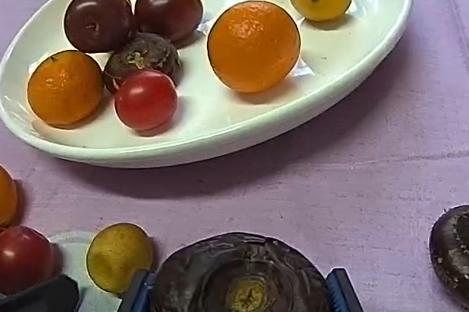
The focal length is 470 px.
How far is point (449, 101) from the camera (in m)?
0.209
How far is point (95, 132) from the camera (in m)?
0.239
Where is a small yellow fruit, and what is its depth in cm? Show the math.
Pixel: (119, 250)
Edges: (92, 280), (144, 231)
Span in pixels = sqrt((144 - 92)^2 + (280 - 231)^2) = 71 px
Physical span ≈ 2.8 cm
Depth = focal length * physical span / span in pixels = 470 * 2.8 / 71 = 18.5 cm
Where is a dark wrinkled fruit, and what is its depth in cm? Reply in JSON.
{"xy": [241, 311], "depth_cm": 10.2}
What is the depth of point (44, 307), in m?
0.155
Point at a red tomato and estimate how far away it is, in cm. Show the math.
Pixel: (145, 100)
Edges: (115, 107), (175, 94)
Span in pixels = sqrt((175 - 115)^2 + (107 - 94)^2) = 61 px
Physical span ≈ 3.0 cm
Depth = focal length * physical span / span in pixels = 470 * 3.0 / 61 = 23.1 cm
